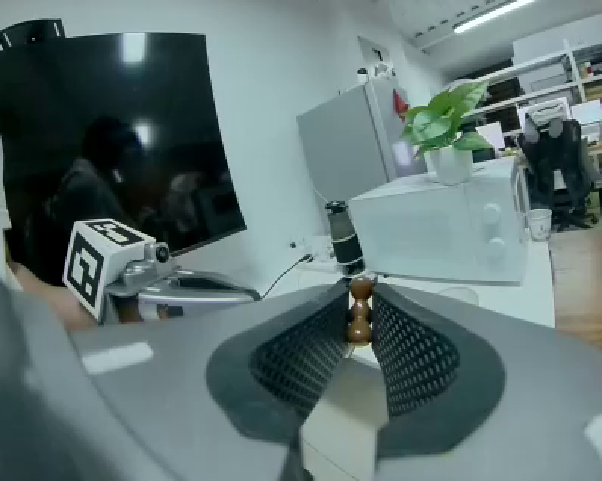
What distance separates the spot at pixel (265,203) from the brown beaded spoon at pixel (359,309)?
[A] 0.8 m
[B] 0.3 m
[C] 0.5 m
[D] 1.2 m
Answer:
D
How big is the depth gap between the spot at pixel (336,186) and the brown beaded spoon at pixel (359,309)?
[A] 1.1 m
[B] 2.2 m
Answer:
A
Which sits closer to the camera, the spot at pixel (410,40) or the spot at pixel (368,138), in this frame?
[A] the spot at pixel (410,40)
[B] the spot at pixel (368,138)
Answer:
B
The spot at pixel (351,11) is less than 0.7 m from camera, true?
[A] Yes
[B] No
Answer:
B
